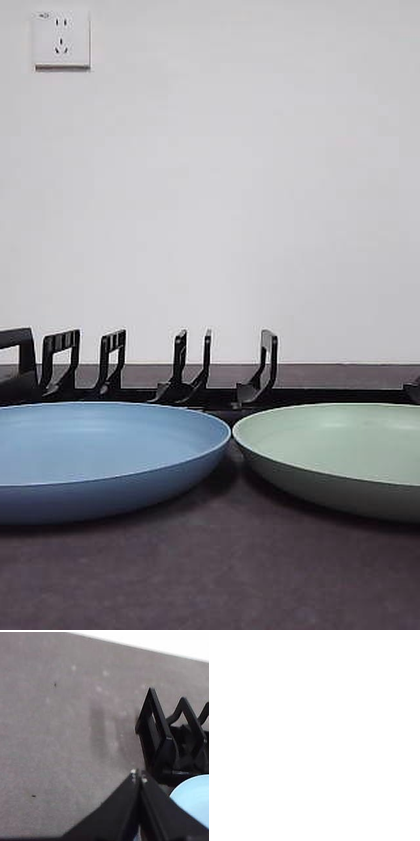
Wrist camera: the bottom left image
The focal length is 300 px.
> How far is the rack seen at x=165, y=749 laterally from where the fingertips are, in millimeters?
Right 32 millimeters.
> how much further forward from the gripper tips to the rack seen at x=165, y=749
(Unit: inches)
7.9 inches.
